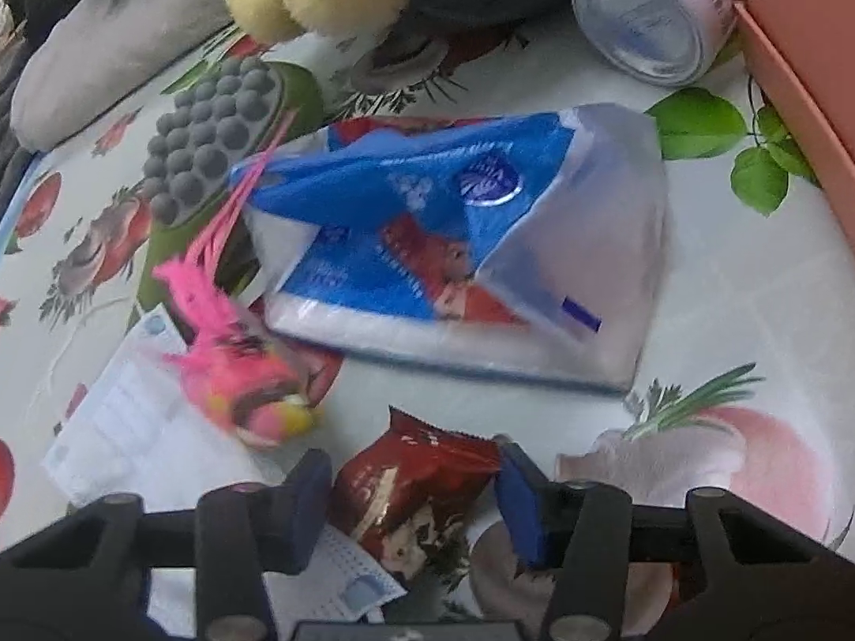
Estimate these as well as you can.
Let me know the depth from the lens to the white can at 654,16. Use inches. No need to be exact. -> Somewhere near 7 inches.
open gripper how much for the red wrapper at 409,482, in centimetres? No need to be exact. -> 4 centimetres, roughly.
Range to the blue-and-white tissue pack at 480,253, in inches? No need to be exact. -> Around 6 inches.
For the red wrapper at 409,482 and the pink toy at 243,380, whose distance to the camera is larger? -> The pink toy is further.
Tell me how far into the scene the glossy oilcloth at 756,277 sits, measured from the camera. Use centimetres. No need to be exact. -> About 16 centimetres.
